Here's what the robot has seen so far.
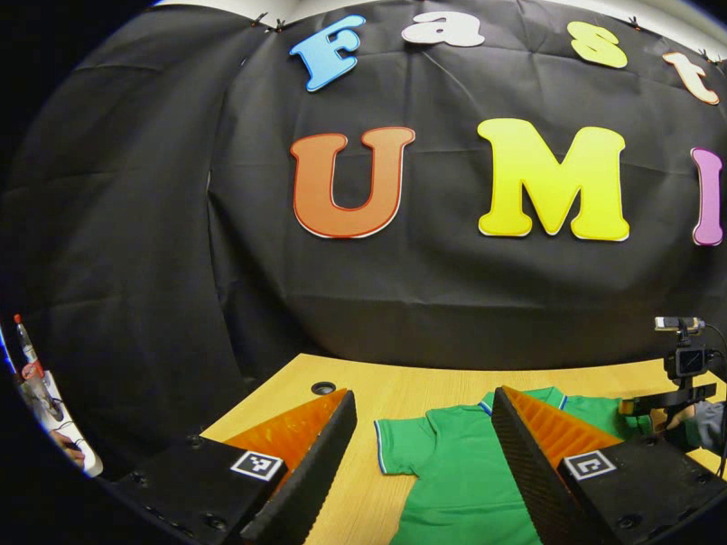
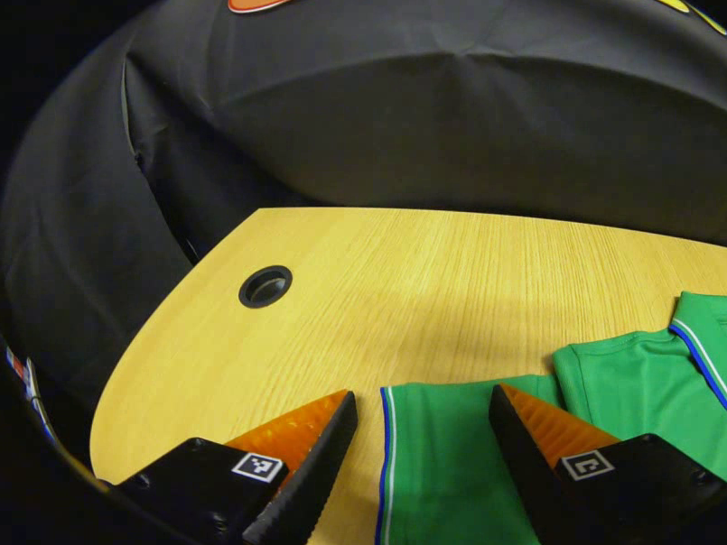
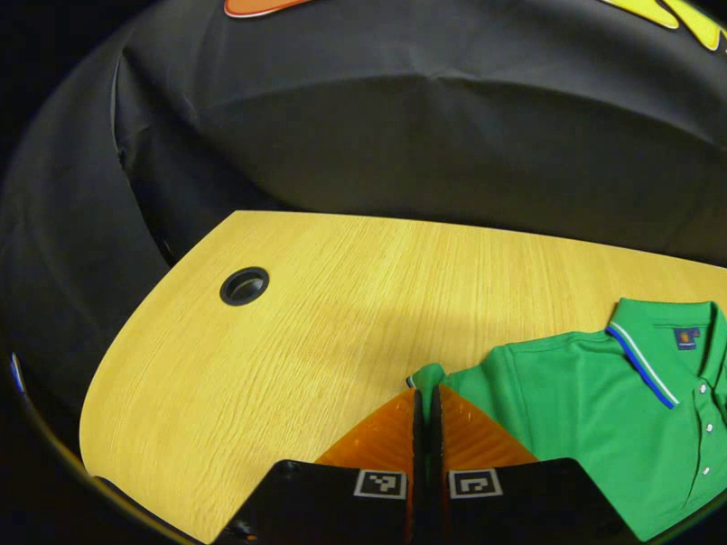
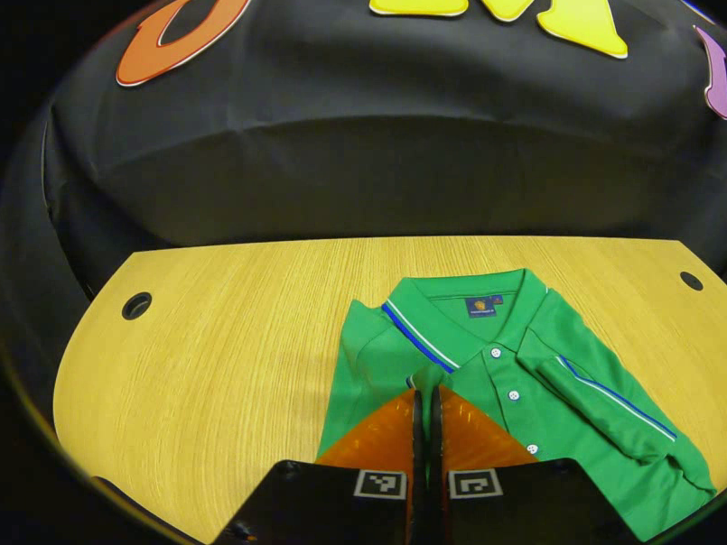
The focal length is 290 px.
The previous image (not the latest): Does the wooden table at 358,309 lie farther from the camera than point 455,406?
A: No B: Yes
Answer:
B
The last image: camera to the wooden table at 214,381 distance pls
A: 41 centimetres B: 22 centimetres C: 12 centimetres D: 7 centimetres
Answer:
B
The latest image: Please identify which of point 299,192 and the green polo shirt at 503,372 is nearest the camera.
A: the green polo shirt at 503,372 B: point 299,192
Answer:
A
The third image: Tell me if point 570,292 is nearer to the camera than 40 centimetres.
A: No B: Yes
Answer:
B
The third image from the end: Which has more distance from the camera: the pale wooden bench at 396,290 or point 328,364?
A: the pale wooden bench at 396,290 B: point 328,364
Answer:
A
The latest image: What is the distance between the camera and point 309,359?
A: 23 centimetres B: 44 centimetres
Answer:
A
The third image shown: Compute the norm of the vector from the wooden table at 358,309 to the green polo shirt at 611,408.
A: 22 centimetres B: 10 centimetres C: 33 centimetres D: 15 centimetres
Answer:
A
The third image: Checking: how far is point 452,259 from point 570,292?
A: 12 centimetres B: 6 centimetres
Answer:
A
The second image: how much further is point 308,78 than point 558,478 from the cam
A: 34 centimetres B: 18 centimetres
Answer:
B
